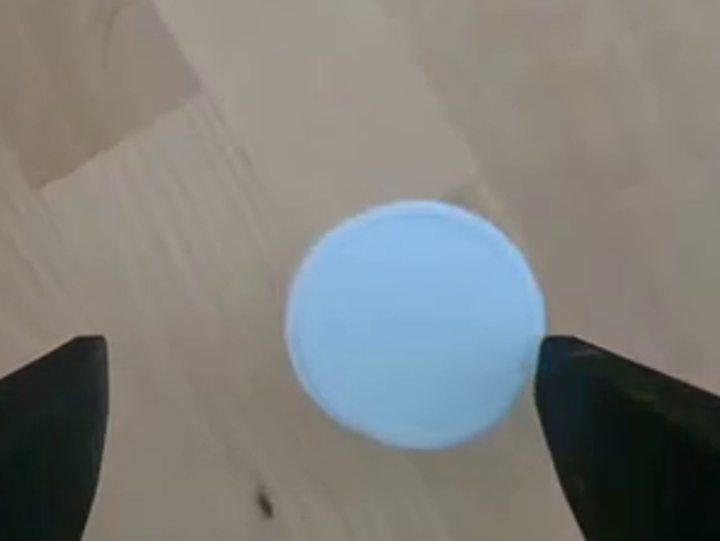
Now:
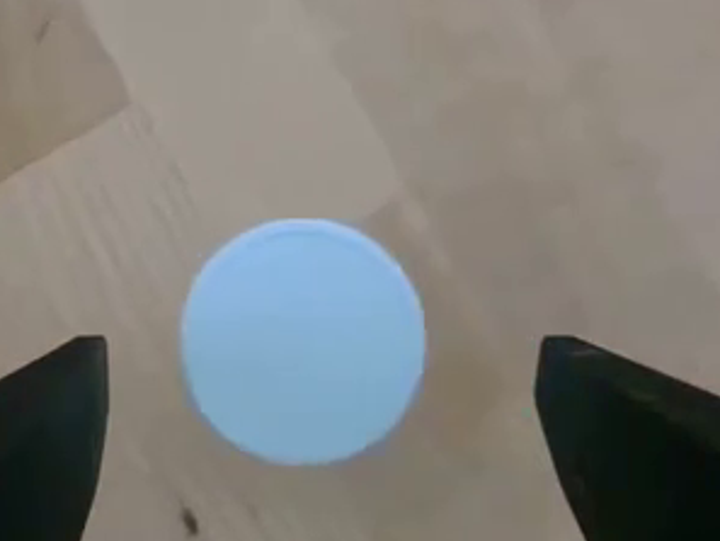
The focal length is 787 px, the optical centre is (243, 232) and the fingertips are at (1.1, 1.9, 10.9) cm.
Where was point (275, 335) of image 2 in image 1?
[392, 308]
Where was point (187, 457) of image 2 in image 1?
[267, 439]
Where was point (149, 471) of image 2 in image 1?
[223, 453]
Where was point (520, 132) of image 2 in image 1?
[593, 114]
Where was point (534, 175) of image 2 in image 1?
[608, 158]
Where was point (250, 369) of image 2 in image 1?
[368, 342]
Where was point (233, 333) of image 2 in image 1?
[350, 306]
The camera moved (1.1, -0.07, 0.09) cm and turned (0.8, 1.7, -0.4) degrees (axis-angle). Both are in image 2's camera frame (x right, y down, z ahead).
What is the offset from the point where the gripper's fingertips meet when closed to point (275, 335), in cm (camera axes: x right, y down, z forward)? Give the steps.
Same point in image 1: (392, 308)
Lens distortion: small
With the camera's turn undone = (392, 308) rotated by (-0.8, -1.7, 0.4) degrees = (368, 320)
Parallax in x = 368 − 275 = 93 px
Pixels from centre = 368 − 243 = 125 px
Depth = (focal length × move right − pixels from centre × move ahead) ÷ parallax = (787 × 1.1 − 125 × 0.09) ÷ 93 = (865.7 − 11.25) ÷ 93 = 854.45 ÷ 93 = 9.2 cm
Right of the camera = (x − centre x) × depth ÷ focal length = (275 − 243) × 9.2 ÷ 787 = 0.4 cm
Down from the camera = (y − centre y) × depth ÷ focal length = (335 − 232) × 9.2 ÷ 787 = 1.2 cm
Offset = (right, down, depth) − fingertips = (0.4, 1.2, 9.2) − (1.1, 1.9, 10.9) = (-0.7, -0.7, -1.7) cm
Between the fingers? maybe
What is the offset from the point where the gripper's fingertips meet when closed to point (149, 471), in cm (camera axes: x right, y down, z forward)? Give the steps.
Same point in image 1: (223, 453)
Lens distortion: small
With the camera's turn undone = (223, 453) rotated by (-0.8, -1.7, 0.4) degrees = (198, 465)
Parallax in x = 198 − 149 = 49 px
Pixels from centre = 198 − 243 = -45 px
Depth = (focal length × move right − pixels from centre × move ahead) ÷ parallax = (787 × 1.1 − (-45) × 0.09) ÷ 49 = (865.7 − (-4.05)) ÷ 49 = 869.75 ÷ 49 = 17.8 cm
Right of the camera = (x − centre x) × depth ÷ focal length = (149 − 243) × 17.8 ÷ 787 = -2.1 cm
Down from the camera = (y − centre y) × depth ÷ focal length = (471 − 232) × 17.8 ÷ 787 = 5.4 cm
Offset = (right, down, depth) − fingertips = (-2.1, 5.4, 17.8) − (1.1, 1.9, 10.9) = (-3.2, 3.5, 6.9) cm
Between the fingers? no
